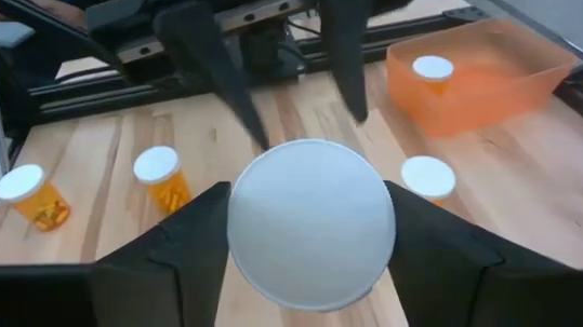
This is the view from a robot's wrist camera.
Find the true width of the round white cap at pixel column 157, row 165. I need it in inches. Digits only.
1.7
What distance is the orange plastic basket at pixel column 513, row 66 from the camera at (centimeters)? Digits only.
48.6
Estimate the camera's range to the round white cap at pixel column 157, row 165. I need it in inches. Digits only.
13.7
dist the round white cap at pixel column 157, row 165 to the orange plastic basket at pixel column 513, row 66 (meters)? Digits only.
0.492
